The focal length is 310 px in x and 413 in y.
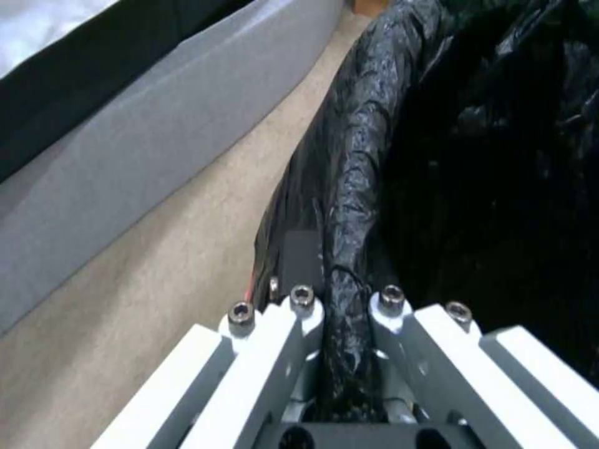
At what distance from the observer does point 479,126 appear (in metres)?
0.19

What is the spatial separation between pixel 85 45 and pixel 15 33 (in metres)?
0.08

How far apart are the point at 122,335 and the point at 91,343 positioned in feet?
0.14

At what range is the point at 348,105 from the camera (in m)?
0.13

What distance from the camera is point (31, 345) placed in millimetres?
435

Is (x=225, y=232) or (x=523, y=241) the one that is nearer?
(x=523, y=241)

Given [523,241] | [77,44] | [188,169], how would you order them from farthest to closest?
[188,169] → [77,44] → [523,241]

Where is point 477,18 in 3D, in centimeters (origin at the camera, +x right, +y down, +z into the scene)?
(9.1, -7.8, 15.3)

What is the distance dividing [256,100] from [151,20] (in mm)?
262

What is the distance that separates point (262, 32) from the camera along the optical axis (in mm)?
604

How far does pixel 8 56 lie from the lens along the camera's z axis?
0.28 m

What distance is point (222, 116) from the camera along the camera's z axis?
602 millimetres

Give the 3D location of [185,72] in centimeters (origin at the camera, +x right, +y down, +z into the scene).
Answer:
(-18.7, -18.5, 49.7)

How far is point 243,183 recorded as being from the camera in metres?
0.62

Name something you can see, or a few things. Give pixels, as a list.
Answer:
- crinkled black liner (355, 188)

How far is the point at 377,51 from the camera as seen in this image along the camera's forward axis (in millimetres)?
136

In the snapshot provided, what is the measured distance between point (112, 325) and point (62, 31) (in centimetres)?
30.8

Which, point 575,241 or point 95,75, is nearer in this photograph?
point 575,241
